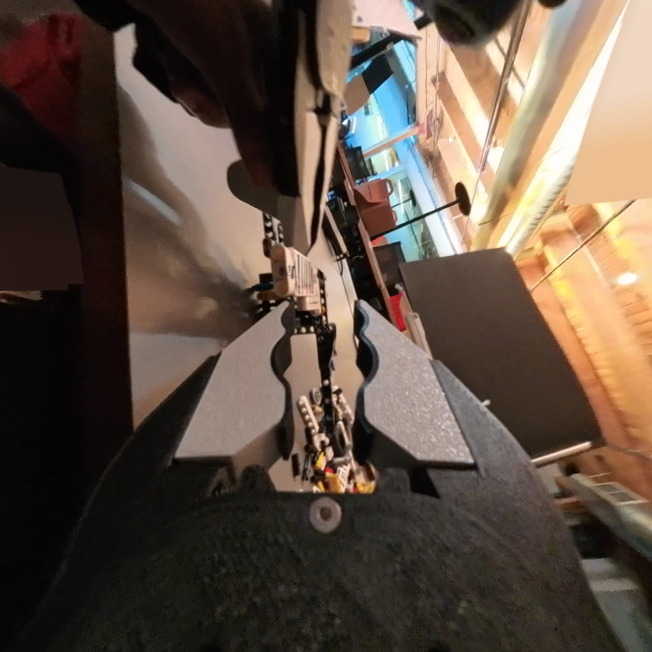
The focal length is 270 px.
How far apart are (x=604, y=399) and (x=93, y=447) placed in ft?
20.650

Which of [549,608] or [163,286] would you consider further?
[163,286]

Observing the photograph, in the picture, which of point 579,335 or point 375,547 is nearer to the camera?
point 375,547

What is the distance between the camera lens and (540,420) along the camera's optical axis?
1.751 feet

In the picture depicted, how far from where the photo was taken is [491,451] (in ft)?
0.212

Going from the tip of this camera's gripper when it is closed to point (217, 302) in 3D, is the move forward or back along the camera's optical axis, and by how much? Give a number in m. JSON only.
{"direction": "forward", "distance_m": 0.041}

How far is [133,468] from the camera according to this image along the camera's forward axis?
0.061 meters

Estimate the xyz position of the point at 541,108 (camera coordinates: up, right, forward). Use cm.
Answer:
(211.8, 209.5, 266.4)

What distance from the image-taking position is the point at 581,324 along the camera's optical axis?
4350 mm

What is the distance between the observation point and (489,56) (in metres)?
4.423

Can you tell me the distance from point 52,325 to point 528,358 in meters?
0.709

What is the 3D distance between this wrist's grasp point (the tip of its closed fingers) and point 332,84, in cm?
12.1

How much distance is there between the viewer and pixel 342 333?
527 millimetres

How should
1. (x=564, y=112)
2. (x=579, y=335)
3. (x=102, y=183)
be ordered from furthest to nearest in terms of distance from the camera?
(x=579, y=335) > (x=564, y=112) > (x=102, y=183)

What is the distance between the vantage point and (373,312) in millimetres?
119

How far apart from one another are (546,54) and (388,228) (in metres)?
1.792

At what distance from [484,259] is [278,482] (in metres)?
0.669

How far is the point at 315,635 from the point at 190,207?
0.227 meters

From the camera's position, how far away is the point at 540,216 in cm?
331.8

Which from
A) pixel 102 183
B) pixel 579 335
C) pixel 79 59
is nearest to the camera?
pixel 102 183

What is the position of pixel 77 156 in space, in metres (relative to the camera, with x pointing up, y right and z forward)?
(0.093, -0.136, 0.150)

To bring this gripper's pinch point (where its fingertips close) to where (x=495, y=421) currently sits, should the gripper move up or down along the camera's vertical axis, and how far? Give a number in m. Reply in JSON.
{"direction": "down", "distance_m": 0.040}

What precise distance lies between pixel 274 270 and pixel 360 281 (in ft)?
7.043

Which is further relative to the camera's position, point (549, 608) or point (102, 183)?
point (102, 183)

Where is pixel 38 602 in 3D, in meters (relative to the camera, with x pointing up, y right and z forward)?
(-0.083, -0.086, 0.082)

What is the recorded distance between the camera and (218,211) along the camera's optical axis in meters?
0.234

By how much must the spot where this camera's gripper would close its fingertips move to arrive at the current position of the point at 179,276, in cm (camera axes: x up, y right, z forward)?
(1.6, -8.9, 1.3)
